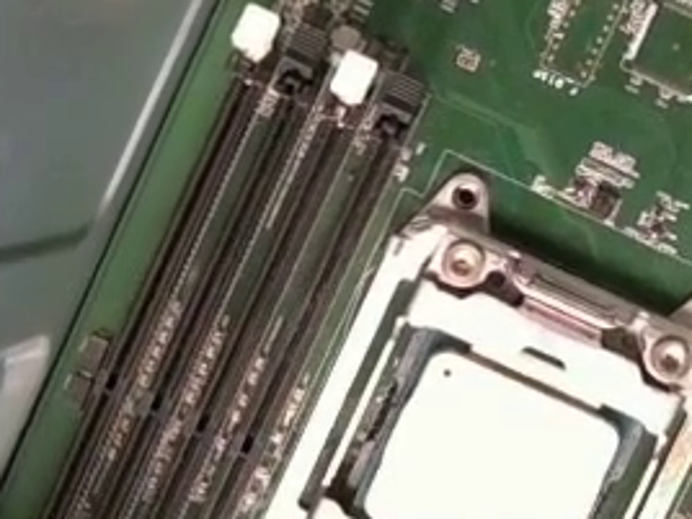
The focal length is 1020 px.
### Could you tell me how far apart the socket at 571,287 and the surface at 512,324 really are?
0.014 m

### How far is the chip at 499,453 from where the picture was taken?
0.205 m

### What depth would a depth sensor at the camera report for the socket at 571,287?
0.203 m

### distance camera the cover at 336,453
0.211 m

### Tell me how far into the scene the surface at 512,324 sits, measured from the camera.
0.203 m

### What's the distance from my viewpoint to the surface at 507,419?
0.204 m

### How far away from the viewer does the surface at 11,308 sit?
0.190 m

